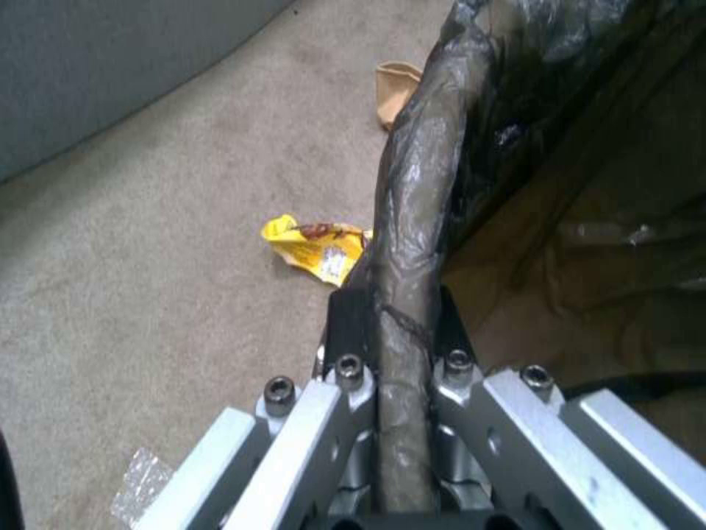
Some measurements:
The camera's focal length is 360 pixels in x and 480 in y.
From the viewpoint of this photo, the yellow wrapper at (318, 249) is 47 cm away.
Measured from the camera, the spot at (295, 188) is 57 cm away.
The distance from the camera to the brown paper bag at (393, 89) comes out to 63 cm.
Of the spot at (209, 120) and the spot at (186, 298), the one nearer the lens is the spot at (186, 298).
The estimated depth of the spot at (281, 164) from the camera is 59 cm.
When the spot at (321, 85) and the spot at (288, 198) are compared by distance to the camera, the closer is the spot at (288, 198).
